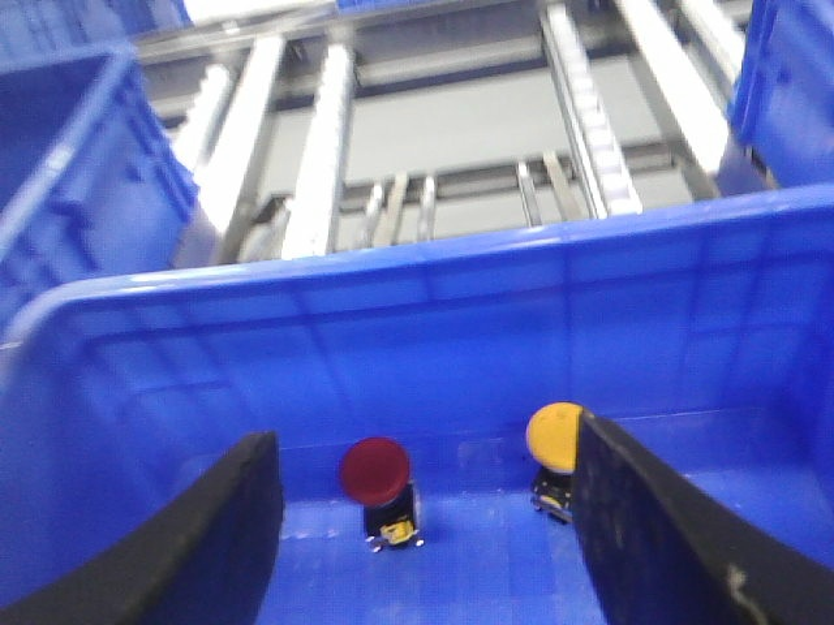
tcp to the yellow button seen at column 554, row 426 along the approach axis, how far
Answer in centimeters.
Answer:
19.2 cm
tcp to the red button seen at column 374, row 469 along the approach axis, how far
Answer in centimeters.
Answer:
18.7 cm
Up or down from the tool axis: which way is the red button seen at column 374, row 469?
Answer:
Down
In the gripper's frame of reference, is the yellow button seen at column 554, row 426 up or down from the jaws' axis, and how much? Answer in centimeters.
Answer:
Down: 10.9 cm
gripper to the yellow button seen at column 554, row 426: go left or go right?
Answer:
Right
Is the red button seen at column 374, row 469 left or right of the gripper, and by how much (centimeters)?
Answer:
Left: 2.5 cm
